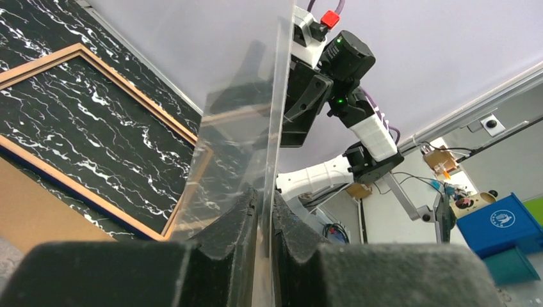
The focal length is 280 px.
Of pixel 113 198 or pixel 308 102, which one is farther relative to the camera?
pixel 113 198

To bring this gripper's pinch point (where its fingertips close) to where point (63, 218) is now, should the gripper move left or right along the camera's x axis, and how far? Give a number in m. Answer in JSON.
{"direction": "left", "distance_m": 0.348}

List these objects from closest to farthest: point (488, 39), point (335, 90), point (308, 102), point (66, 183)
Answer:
point (308, 102) < point (335, 90) < point (66, 183) < point (488, 39)

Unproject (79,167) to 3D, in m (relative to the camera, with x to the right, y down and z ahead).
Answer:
(-0.369, 0.022, 0.540)

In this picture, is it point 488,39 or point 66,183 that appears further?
point 488,39

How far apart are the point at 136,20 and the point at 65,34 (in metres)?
0.221

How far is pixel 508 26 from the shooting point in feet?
2.208

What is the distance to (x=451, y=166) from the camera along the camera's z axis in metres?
3.176

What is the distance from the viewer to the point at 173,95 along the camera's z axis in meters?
0.863

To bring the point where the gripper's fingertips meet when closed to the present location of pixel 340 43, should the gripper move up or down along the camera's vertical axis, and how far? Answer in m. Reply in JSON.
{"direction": "up", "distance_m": 0.181}

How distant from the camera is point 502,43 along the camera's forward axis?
69.5 centimetres

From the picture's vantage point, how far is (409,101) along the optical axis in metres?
0.828

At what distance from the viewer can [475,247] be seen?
200.7 centimetres

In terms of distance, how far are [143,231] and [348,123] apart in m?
0.448

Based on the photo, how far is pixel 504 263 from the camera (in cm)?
183.4

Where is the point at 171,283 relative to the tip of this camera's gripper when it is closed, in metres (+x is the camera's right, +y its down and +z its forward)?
(-0.009, -0.003, -0.117)

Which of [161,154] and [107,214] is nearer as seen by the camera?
[107,214]

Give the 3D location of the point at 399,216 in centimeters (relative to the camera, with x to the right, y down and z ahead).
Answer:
(136.8, 61.9, 282.1)

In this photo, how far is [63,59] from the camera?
2.089 ft

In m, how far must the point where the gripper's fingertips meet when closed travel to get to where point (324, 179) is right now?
0.576

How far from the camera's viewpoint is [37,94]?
556 millimetres

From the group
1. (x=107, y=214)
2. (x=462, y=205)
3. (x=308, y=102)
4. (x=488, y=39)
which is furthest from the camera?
(x=462, y=205)

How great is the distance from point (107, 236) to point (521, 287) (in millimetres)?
2431

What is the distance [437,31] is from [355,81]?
0.452m

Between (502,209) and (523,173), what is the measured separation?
32.45 inches

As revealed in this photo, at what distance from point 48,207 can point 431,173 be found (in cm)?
359.5

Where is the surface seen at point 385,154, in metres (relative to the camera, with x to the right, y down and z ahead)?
(0.270, -0.004, 0.627)
